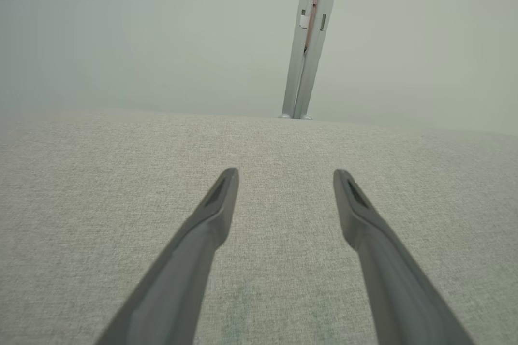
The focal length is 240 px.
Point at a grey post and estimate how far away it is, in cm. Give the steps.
Position in the image: (306, 55)
Edge pixels: (291, 54), (320, 59)
Span in pixels = sqrt((320 - 291)^2 + (59 - 54)^2) = 29 px
Real span: about 7.7 cm
Distance = focal length * real span / span in pixels = 240 * 7.7 / 29 = 63.7 cm
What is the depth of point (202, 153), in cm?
25.8
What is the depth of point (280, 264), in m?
0.167
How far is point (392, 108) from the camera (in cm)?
72.5
